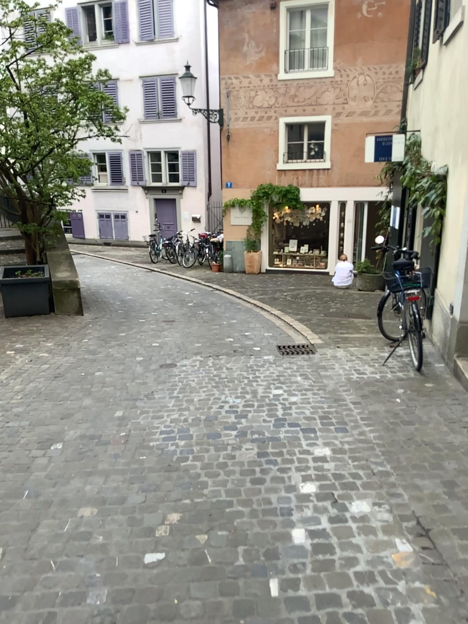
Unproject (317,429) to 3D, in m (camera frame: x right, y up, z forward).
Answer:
(0.58, -0.86, 3.57)

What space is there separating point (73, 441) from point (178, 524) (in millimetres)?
1262

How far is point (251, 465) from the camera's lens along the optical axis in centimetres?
308

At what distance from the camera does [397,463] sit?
9.94 feet

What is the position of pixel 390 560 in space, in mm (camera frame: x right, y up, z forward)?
(669, -1088, 2195)

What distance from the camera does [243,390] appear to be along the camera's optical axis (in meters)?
4.38

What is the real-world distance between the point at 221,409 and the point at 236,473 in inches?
38.9

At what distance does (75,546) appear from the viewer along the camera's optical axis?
2379mm

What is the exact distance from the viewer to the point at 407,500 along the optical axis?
2.64m

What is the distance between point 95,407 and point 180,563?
6.72ft

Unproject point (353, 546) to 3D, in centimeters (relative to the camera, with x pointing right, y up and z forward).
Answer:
(54, -108, 230)

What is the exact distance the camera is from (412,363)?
4.97 meters

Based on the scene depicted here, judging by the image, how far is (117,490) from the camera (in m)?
2.85

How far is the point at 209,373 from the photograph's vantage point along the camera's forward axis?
4852mm

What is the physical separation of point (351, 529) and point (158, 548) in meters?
0.90

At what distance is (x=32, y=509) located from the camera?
8.82 ft
